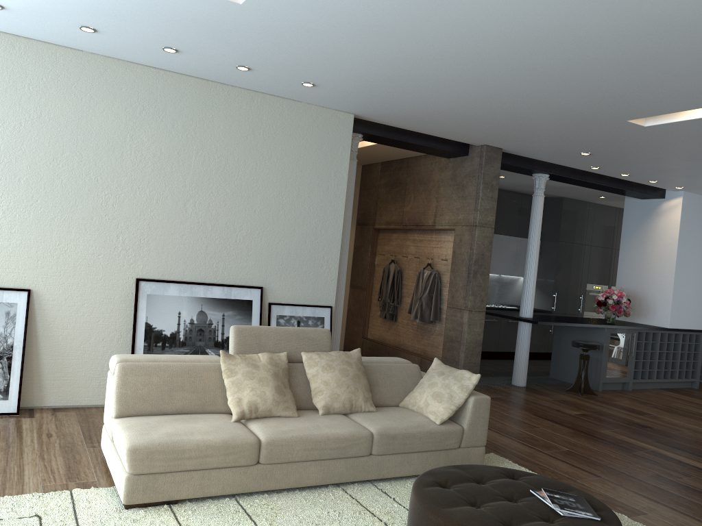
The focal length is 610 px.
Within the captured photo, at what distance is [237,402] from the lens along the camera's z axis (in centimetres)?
393

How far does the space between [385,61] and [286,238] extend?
2.15 metres

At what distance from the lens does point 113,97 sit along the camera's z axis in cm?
519

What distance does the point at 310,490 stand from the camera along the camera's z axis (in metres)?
3.83

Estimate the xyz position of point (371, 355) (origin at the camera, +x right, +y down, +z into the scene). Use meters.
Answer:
(0.31, 1.36, 8.99)

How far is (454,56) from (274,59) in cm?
142

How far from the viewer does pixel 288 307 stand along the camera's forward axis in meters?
6.06

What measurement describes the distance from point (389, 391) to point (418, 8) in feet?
9.02

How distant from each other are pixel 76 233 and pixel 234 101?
6.07ft

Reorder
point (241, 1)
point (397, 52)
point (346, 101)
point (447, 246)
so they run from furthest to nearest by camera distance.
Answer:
point (447, 246), point (346, 101), point (397, 52), point (241, 1)

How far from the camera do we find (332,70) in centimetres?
491

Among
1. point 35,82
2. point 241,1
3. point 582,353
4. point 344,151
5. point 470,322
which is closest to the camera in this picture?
point 241,1

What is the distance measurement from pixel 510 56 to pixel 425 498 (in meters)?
2.93

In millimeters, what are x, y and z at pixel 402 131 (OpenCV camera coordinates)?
(584, -1501, 6949)

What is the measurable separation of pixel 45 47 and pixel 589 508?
16.7ft

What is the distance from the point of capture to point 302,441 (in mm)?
3772

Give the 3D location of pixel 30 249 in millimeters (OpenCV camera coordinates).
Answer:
(-2610, -109, 4951)

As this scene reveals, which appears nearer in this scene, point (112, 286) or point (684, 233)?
point (112, 286)

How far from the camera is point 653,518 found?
13.1ft

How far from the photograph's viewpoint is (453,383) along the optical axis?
4.52m

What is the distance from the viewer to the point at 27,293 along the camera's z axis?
195 inches

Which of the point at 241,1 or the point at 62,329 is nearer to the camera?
the point at 241,1

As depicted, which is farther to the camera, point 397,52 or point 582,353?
point 582,353
